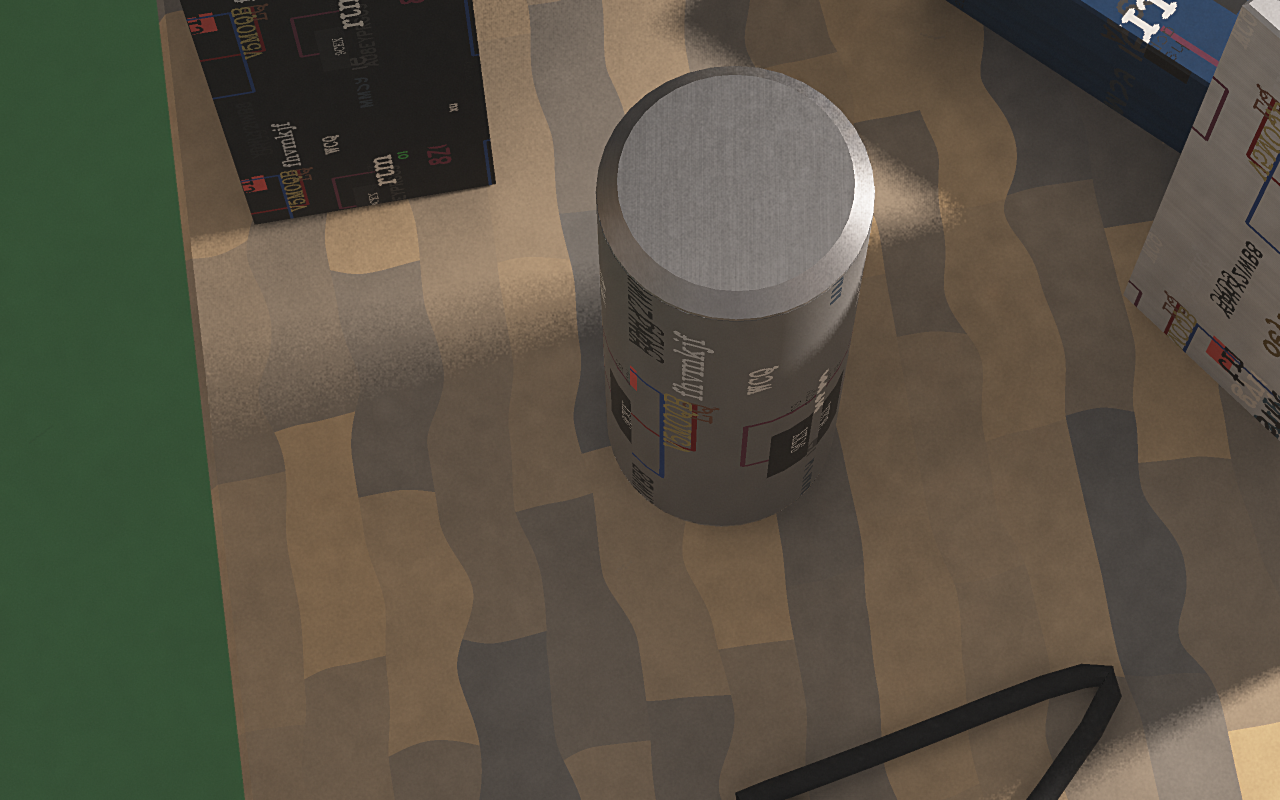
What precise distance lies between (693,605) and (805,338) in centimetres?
11.5

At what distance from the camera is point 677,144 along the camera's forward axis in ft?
1.708

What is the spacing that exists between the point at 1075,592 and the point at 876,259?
0.307 feet

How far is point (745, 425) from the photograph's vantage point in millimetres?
567

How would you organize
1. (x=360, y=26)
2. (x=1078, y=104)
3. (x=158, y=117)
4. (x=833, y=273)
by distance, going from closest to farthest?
1. (x=833, y=273)
2. (x=360, y=26)
3. (x=1078, y=104)
4. (x=158, y=117)

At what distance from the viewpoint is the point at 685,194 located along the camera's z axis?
1.696 feet

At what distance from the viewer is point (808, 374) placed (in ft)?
1.815

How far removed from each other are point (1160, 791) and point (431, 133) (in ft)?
0.731

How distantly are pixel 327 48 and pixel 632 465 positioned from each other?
0.380 feet

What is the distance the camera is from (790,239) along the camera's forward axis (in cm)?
51.3

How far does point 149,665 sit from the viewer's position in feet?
5.180

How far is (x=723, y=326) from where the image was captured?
516mm

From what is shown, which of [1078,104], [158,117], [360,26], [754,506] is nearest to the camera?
[360,26]

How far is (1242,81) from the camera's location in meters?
0.540

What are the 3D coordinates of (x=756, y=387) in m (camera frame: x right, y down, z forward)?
(0.023, -0.002, 0.547)

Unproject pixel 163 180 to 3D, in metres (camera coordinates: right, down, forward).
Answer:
(-0.293, -0.135, 1.687)

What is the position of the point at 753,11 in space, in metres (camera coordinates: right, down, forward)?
(0.028, -0.097, 0.682)

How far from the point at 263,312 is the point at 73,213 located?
1.061 metres

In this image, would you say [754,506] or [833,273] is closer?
[833,273]

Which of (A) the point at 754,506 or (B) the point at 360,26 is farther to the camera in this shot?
(A) the point at 754,506

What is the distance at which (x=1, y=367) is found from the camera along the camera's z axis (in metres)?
1.644

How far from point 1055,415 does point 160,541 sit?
1036 mm

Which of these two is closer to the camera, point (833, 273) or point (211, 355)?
point (833, 273)
